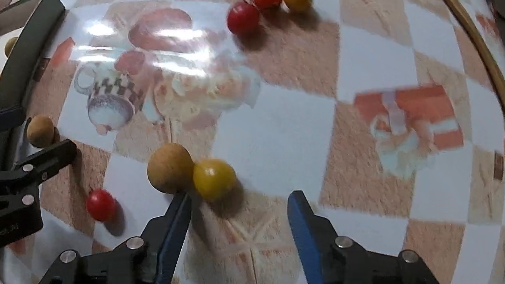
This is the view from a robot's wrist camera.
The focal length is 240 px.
(1) width of the yellow tomato?
(a) 2.1 cm
(b) 1.1 cm
Solution: a
